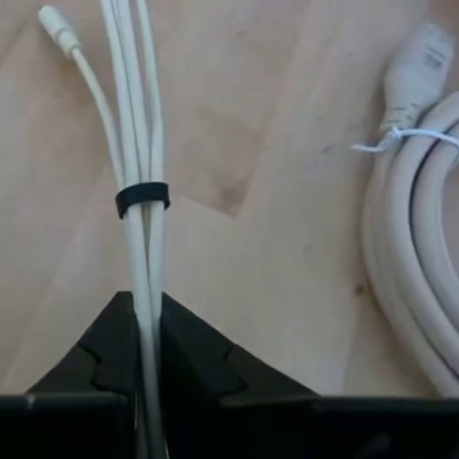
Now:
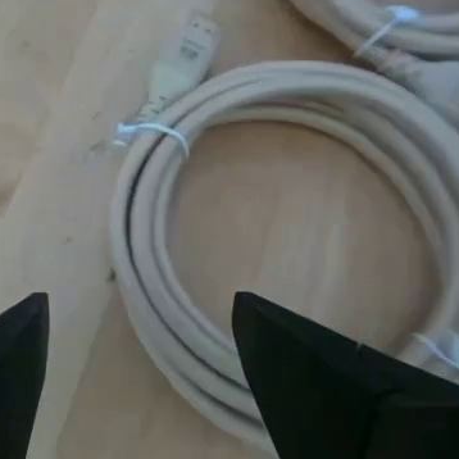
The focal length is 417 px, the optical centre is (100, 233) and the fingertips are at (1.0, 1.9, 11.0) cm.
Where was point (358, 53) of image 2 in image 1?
out of view
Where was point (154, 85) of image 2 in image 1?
[400, 91]
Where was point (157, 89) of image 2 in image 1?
[406, 95]
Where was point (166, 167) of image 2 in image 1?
[444, 173]
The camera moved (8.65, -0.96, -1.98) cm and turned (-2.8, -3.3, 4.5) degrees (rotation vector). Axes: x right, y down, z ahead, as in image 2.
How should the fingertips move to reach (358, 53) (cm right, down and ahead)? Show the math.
Same point in image 1: out of view, so can't triangulate
Depth by eye ≈ 15.6 cm
Right of the camera ≈ 9.8 cm
Down from the camera ≈ -6.8 cm
Offset = (right, down, depth) - fingertips = (9.8, -6.8, 15.6) - (1.0, 1.9, 11.0) = (8.8, -8.7, 4.6) cm
Between the fingers? no
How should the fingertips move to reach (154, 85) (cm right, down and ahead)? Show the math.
Same point in image 1: (400, 91)
Lens distortion: small
With the camera's turn undone = (400, 91) rotated by (2.8, 3.3, -4.5) degrees = (431, 35)
Parallax in x = 431 - 154 = 277 px
Pixels from centre = 431 - 100 = 331 px
Depth = (focal length × move right - pixels from centre × move ahead) / parallax = (417 × 8.65 - 331 × (-1.98)) / 277 = (3607.05 - (-655.38)) / 277 = 4262.43 / 277 = 15.4 cm
Right of the camera = (x - centre x) × depth / focal length = (154 - 100) × 15.4 / 417 = 2.0 cm
Down from the camera = (y - centre y) × depth / focal length = (85 - 233) × 15.4 / 417 = -5.5 cm
Offset = (right, down, depth) - fingertips = (2.0, -5.5, 15.4) - (1.0, 1.9, 11.0) = (1.0, -7.4, 4.4) cm
Between the fingers? no
